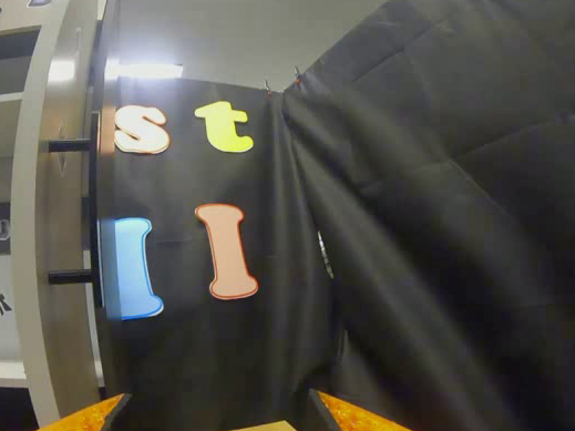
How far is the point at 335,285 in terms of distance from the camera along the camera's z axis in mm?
1104

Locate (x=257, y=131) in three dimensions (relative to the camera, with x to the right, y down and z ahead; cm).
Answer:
(-10.5, -36.9, 132.1)

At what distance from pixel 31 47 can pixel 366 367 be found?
4.043ft

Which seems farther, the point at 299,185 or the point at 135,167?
the point at 299,185

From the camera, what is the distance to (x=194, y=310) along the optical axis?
35.06 inches

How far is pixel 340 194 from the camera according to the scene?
1138mm

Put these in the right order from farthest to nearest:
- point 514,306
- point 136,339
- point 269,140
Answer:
point 269,140 > point 136,339 > point 514,306

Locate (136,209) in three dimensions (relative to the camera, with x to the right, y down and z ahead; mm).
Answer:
(-413, -23, 907)

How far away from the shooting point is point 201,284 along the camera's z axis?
0.93 meters

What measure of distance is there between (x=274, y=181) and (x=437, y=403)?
0.95 m

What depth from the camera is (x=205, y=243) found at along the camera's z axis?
982 millimetres

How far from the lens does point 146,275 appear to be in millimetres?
836

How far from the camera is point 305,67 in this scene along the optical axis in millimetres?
1443

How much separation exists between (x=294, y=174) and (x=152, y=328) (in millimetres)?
778

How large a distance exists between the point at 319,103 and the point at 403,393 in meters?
1.10

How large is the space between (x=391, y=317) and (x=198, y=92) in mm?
1124

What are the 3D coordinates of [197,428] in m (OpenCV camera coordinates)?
(-0.229, 0.688, 0.809)

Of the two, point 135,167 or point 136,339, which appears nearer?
point 136,339

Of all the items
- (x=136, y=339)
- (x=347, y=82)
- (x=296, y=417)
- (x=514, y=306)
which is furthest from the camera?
(x=347, y=82)

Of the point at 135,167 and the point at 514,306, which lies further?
the point at 135,167

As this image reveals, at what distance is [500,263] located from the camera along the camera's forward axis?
656 mm

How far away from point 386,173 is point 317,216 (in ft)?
1.05

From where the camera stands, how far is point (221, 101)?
1.31 m
